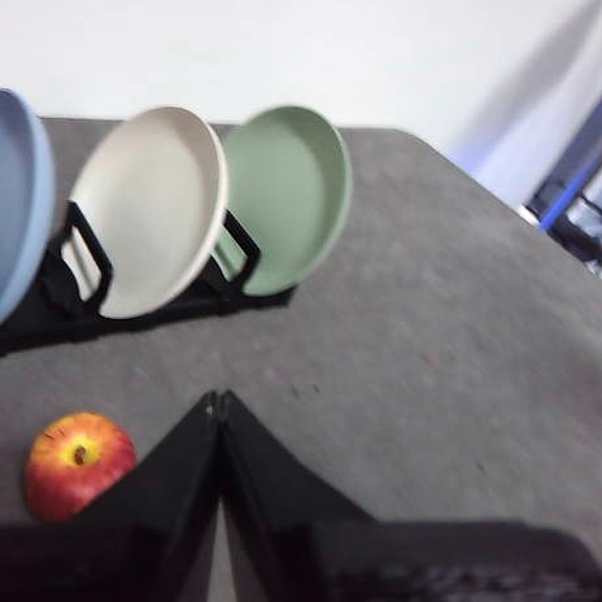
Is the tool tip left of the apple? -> no
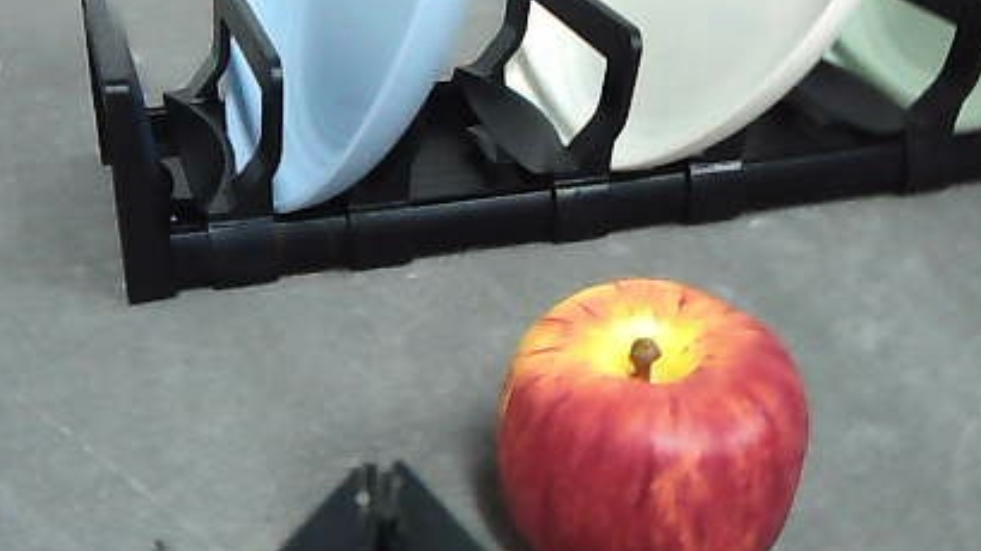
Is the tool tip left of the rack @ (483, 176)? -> yes
